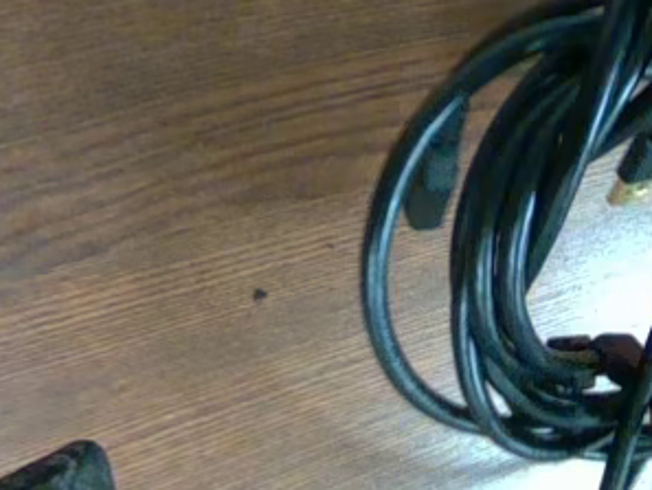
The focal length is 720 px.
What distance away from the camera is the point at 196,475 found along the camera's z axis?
0.847 feet

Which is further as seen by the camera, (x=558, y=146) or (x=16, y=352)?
(x=16, y=352)

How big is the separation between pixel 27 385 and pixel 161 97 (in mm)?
97

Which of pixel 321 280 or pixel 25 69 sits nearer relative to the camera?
pixel 25 69

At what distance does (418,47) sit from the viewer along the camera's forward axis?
0.821 feet

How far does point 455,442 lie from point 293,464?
0.065 m

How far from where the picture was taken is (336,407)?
26.8cm

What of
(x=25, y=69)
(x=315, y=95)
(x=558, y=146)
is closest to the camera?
(x=558, y=146)

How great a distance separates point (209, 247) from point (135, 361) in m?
0.043

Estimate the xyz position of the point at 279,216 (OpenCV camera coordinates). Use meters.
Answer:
(-0.014, -0.010, 0.249)

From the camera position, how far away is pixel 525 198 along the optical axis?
15.3cm

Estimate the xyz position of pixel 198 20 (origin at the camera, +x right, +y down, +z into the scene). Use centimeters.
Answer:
(-3.8, -6.9, 23.2)

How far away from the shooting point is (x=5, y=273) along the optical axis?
0.231 m

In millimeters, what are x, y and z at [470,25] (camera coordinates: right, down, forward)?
(53, -80, 254)

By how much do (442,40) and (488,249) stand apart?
12.0 centimetres

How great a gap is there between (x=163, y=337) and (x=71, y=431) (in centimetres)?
4.0

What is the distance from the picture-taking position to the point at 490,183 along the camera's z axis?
0.512ft

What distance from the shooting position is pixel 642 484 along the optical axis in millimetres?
317

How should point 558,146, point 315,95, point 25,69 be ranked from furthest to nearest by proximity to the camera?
point 315,95, point 25,69, point 558,146

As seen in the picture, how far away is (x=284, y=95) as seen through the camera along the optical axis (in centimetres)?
24.2

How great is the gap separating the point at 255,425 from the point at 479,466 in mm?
96

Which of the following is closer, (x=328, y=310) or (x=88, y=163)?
(x=88, y=163)

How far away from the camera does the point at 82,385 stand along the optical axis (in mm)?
243
